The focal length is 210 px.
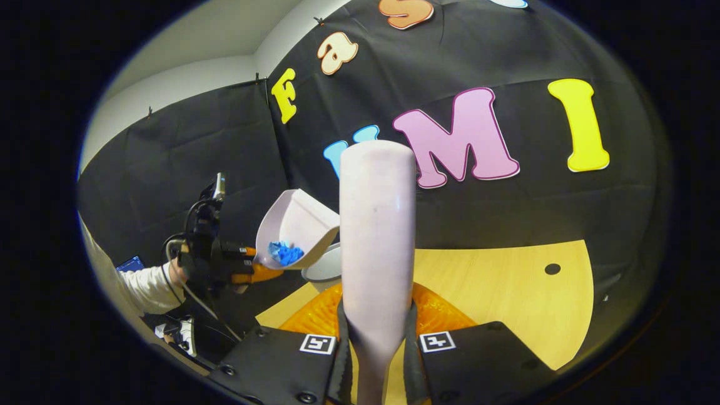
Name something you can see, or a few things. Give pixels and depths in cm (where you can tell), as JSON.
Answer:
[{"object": "pale broom", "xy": [376, 220], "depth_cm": 8.6}, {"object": "white bin", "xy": [327, 266]}, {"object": "yellow wooden table", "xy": [508, 307]}, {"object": "dustpan", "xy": [294, 226]}]

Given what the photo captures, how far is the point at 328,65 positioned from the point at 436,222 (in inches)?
31.14

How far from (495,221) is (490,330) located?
0.564m

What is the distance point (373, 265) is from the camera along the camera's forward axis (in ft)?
0.276

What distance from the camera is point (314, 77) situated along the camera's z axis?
69.2 cm

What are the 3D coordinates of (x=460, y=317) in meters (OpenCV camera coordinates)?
(0.049, 0.062, 0.076)

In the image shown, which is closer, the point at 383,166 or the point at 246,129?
the point at 383,166

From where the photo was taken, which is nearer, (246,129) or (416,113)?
(416,113)

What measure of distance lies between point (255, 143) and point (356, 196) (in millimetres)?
1124

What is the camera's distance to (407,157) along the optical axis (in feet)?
0.299

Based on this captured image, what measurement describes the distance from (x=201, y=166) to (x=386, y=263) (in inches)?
47.08

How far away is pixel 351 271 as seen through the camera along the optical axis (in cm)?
8.8

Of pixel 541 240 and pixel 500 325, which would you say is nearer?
pixel 500 325

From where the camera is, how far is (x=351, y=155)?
0.092m

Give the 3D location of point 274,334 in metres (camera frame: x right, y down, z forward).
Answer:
(-0.035, 0.059, 0.061)

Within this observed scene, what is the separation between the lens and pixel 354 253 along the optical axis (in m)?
0.087

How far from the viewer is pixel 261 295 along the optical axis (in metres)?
0.946

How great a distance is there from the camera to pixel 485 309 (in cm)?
32.5
